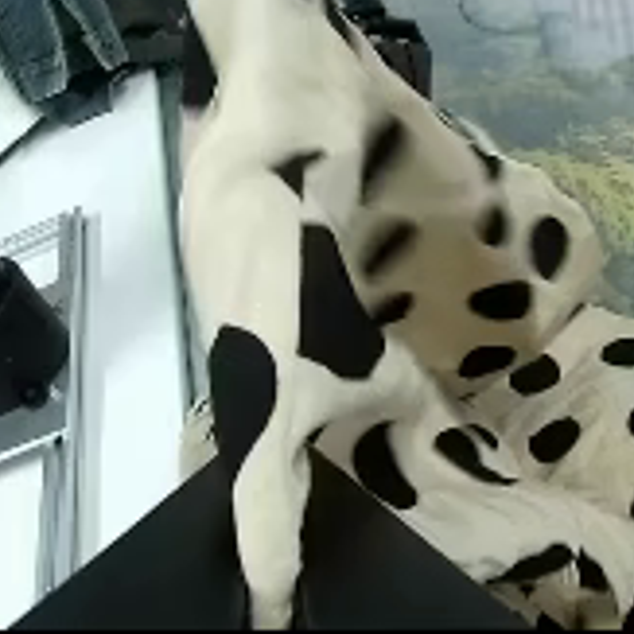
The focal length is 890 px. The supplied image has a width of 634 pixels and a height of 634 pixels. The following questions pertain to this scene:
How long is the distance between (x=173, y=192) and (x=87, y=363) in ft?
0.72

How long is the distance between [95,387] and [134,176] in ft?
0.98

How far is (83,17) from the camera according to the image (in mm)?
983

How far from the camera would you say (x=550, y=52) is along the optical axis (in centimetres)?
74.1

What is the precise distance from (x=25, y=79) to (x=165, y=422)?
23.41 inches

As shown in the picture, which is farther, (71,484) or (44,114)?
(44,114)

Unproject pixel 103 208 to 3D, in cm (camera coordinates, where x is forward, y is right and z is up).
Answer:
(85.4, -20.6, 10.5)

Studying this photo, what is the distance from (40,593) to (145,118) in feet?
1.95

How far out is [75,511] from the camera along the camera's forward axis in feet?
1.83

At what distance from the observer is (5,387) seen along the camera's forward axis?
623 mm

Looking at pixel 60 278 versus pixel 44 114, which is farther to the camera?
pixel 44 114

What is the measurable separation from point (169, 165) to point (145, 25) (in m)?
0.28

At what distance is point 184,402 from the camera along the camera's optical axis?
1.958 ft

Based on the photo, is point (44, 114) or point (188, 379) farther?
point (44, 114)

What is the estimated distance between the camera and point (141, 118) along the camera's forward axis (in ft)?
3.20

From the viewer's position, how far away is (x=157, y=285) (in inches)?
28.26

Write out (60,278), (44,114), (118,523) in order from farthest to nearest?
(44,114) → (60,278) → (118,523)

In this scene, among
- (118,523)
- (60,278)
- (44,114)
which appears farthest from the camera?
(44,114)

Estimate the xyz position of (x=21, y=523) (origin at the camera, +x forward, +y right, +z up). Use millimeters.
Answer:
(570, -193, -135)

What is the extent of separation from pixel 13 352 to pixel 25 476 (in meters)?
0.09

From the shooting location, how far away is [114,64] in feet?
3.37

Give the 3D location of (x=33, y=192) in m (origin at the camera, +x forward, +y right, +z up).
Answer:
(0.943, -0.303, 0.133)

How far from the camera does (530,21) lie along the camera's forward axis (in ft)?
2.60
